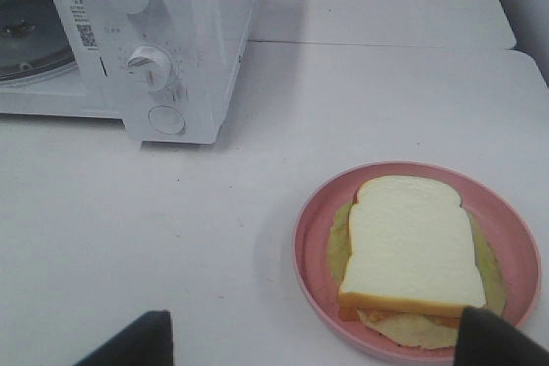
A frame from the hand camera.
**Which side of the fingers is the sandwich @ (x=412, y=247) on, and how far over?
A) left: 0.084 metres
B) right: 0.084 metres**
B

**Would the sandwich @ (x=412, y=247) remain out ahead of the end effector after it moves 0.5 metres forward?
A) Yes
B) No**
B

